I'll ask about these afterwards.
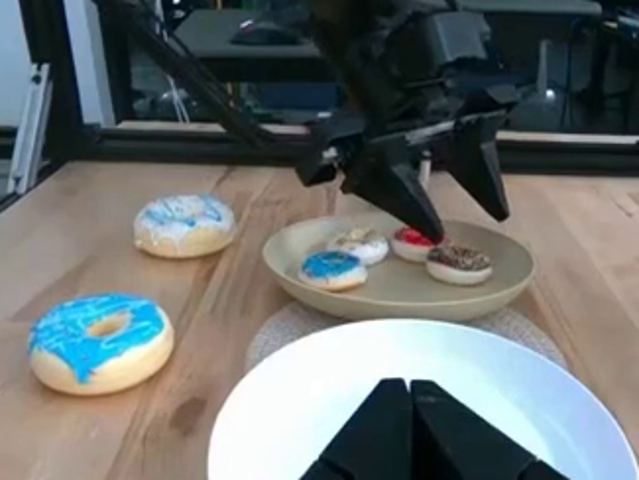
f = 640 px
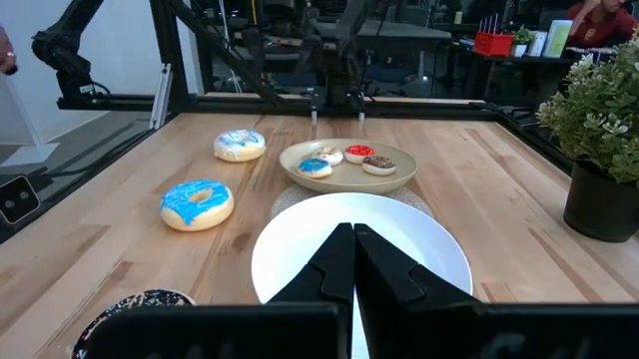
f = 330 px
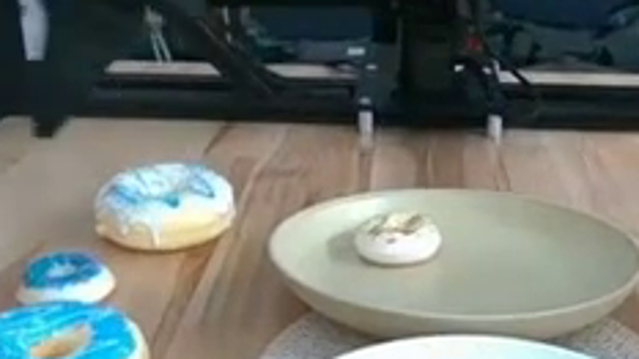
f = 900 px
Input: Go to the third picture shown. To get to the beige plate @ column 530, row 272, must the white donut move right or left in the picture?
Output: right
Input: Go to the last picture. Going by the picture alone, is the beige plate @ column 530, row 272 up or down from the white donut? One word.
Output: down
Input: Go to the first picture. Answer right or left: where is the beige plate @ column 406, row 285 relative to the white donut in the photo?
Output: right
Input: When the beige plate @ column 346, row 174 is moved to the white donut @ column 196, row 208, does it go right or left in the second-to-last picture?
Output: left
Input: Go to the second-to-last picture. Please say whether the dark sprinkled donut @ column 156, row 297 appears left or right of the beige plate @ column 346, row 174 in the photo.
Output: left
